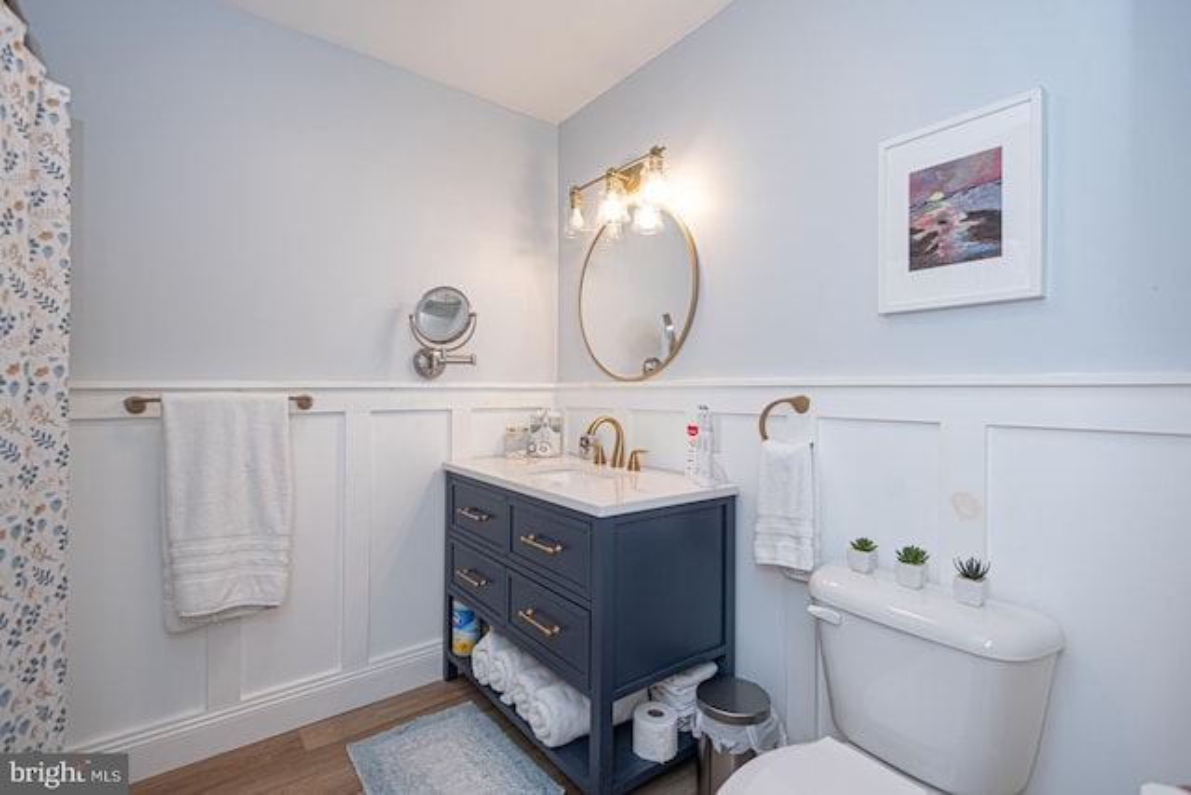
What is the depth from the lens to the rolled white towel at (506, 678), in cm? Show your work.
Edges: (527, 653), (500, 699)
Real size parallel to the image plane: about 17.5 cm
Size in the image = sqrt((527 - 500)^2 + (699 - 653)^2) = 53 px
Focal length: about 540 px
Distance = focal length * real size / size in the image = 540 * 17.5 / 53 = 178.3 cm
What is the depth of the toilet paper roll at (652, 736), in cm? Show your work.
Edges: (655, 700), (655, 763)
Real size parallel to the image plane: about 17.3 cm
Size in the image = 763 - 700 = 63 px
Distance = focal length * real size / size in the image = 540 * 17.3 / 63 = 148.3 cm
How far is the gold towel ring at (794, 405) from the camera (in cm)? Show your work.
Edges: (757, 431), (808, 396)
Real size parallel to the image plane: about 17.0 cm
Size in the image = sqrt((808 - 757)^2 + (431 - 396)^2) = 62 px
Distance = focal length * real size / size in the image = 540 * 17.0 / 62 = 148.1 cm
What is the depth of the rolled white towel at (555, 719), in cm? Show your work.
Edges: (559, 682), (559, 747)
Real size parallel to the image plane: about 18.7 cm
Size in the image = 747 - 682 = 65 px
Distance = focal length * real size / size in the image = 540 * 18.7 / 65 = 155.4 cm
